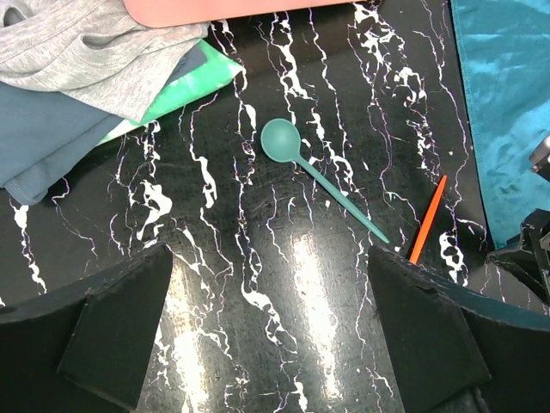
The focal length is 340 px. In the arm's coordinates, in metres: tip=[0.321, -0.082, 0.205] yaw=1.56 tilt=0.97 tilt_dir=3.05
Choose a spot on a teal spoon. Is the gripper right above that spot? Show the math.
Teal spoon: pixel (281, 139)
Where the gripper would land: (249, 247)
Offset right in the picture ≈ 0.029 m
Offset up in the picture ≈ 0.109 m
Picture right, in the arm's axes = (cos(yaw), sin(yaw)) = (cos(1.56), sin(1.56)) = (0.011, 1.000)
Picture up, in the arm's axes = (-sin(yaw), cos(yaw)) = (-1.000, 0.011)
Move = offset right * picture right + offset up * picture up = 0.029 * (0.011, 1.000) + 0.109 * (-1.000, 0.011) = (-0.109, 0.030) m
Target = tip + move = (0.321, -0.082) + (-0.109, 0.030) = (0.212, -0.052) m
Length of the move = sqrt((-0.109)^2 + 0.030^2) = 0.113 m
Lined up (within 0.02 m)? 0.113 >= 0.02, so no
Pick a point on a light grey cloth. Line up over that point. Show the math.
Light grey cloth: pixel (81, 49)
Where the gripper would land: (249, 247)
Offset right in the picture ≈ -0.141 m
Offset up in the picture ≈ 0.154 m
Picture right, in the arm's axes = (cos(yaw), sin(yaw)) = (cos(1.56), sin(1.56)) = (0.011, 1.000)
Picture up, in the arm's axes = (-sin(yaw), cos(yaw)) = (-1.000, 0.011)
Move = offset right * picture right + offset up * picture up = -0.141 * (0.011, 1.000) + 0.154 * (-1.000, 0.011) = (-0.156, -0.139) m
Target = tip + move = (0.321, -0.082) + (-0.156, -0.139) = (0.165, -0.221) m
Length of the move = sqrt((-0.156)^2 + (-0.139)^2) = 0.209 m
Lined up before the move (within 0.02 m)? 0.209 >= 0.02, so no
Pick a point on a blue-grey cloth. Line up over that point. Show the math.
Blue-grey cloth: pixel (50, 129)
Where the gripper would land: (249, 247)
Offset right in the picture ≈ -0.177 m
Offset up in the picture ≈ 0.099 m
Picture right, in the arm's axes = (cos(yaw), sin(yaw)) = (cos(1.56), sin(1.56)) = (0.011, 1.000)
Picture up, in the arm's axes = (-sin(yaw), cos(yaw)) = (-1.000, 0.011)
Move = offset right * picture right + offset up * picture up = -0.177 * (0.011, 1.000) + 0.099 * (-1.000, 0.011) = (-0.101, -0.176) m
Target = tip + move = (0.321, -0.082) + (-0.101, -0.176) = (0.220, -0.258) m
Length of the move = sqrt((-0.101)^2 + (-0.176)^2) = 0.203 m
Lined up before the move (within 0.02 m)? 0.203 >= 0.02, so no
